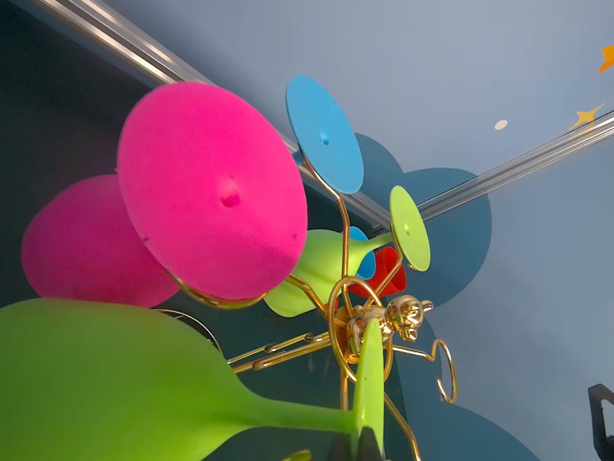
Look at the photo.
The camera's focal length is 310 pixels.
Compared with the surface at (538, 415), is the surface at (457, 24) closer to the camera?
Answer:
yes
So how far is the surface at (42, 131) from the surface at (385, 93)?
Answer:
45.3 cm
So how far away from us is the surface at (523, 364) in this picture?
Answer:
60.0 cm
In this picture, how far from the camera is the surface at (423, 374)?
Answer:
75.0 cm
